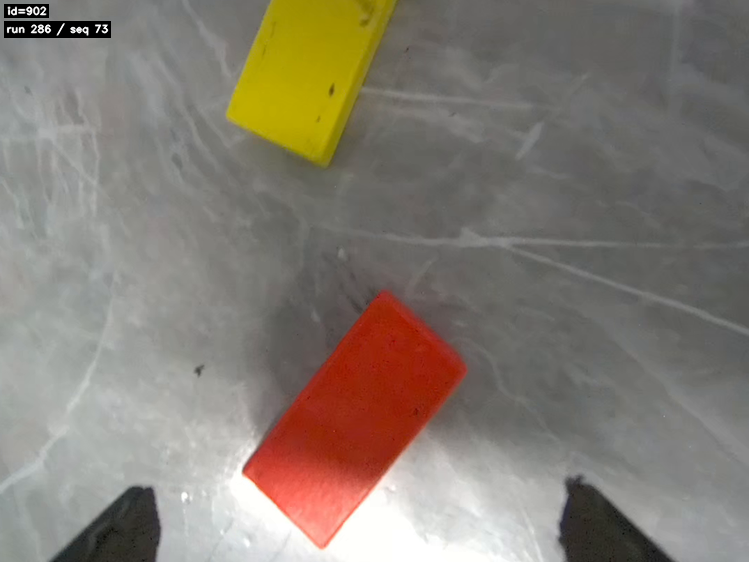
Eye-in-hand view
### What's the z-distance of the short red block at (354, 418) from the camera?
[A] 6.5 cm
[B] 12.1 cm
[B] 12.1 cm

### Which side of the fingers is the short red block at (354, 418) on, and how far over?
right 0.3 cm

